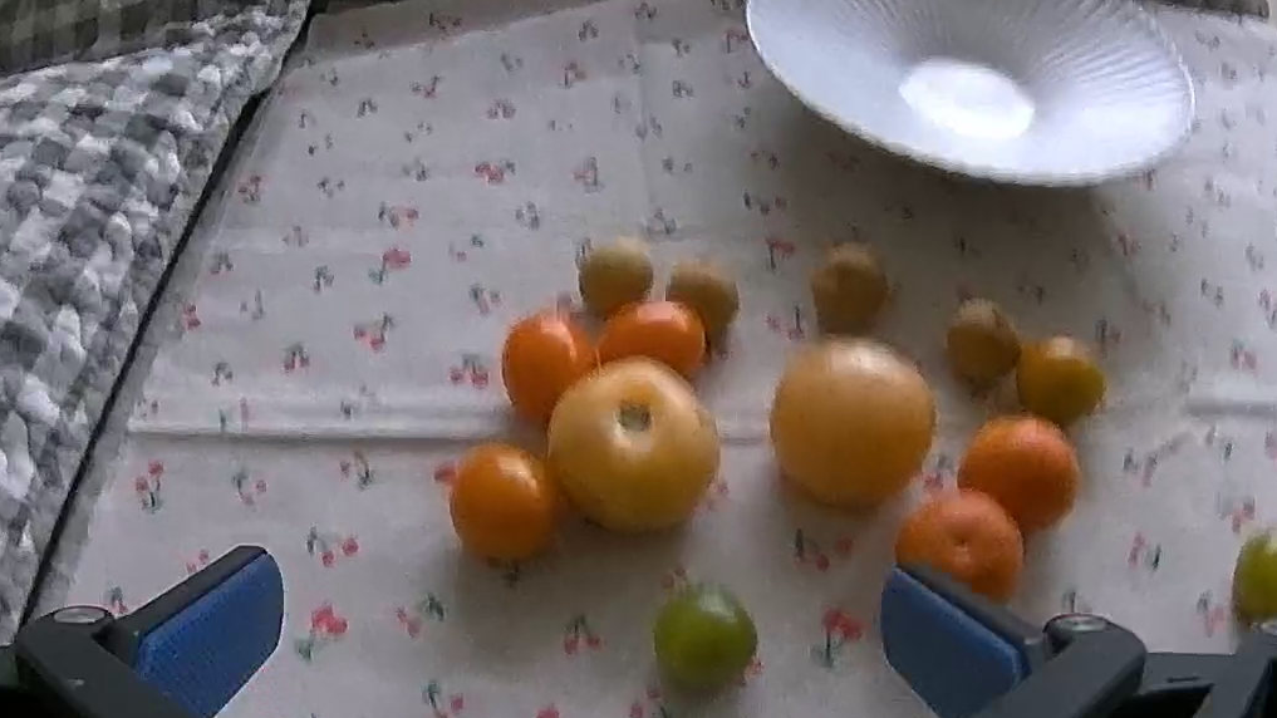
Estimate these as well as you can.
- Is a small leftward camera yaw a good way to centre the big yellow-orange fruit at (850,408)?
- No.
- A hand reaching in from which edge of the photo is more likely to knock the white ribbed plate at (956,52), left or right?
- Right.
